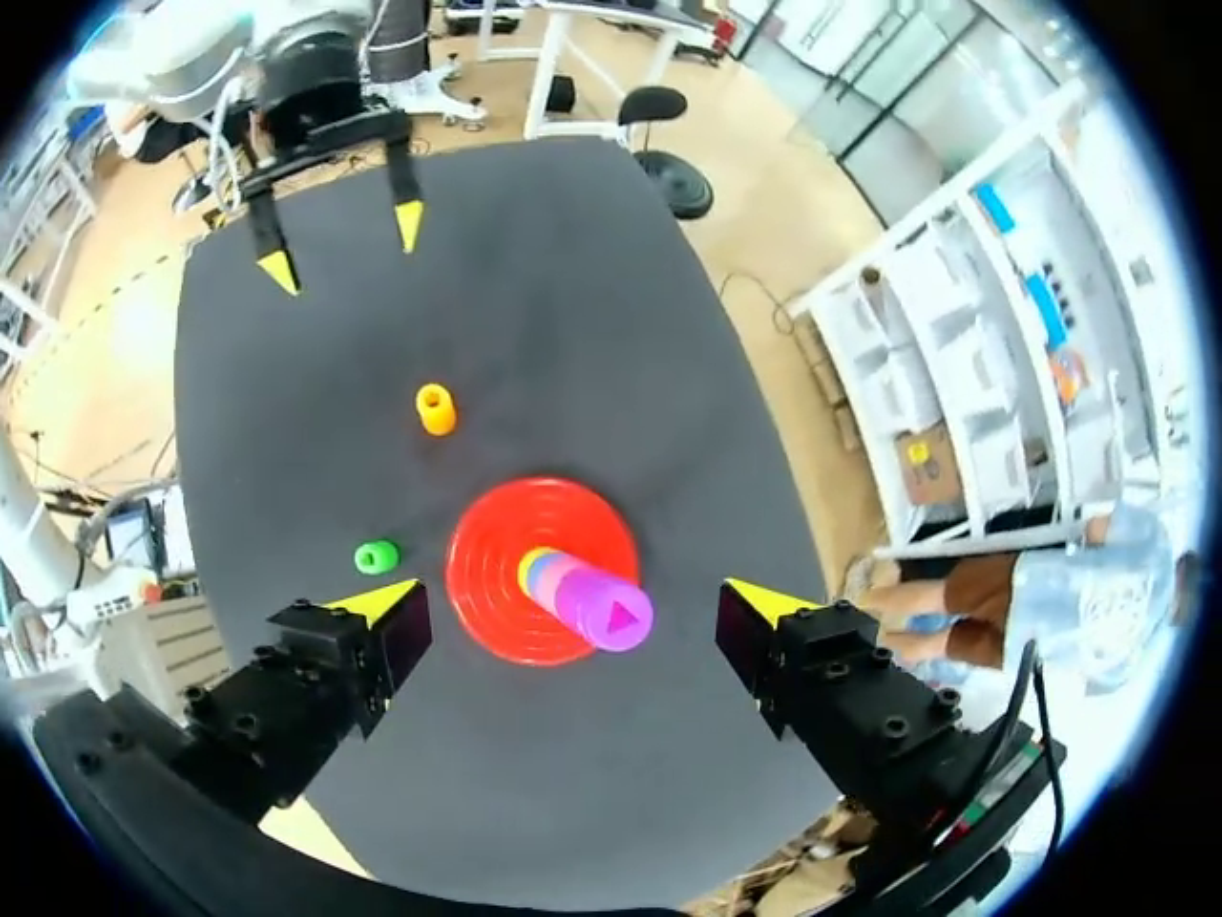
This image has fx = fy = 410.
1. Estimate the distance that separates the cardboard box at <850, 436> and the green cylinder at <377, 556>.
My estimate is 165.9 centimeters.
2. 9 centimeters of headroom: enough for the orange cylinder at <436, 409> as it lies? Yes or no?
yes
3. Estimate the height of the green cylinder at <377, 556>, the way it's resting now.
I'd say 5.3 centimeters.
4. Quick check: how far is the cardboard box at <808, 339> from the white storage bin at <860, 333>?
About 25.1 centimeters apart.
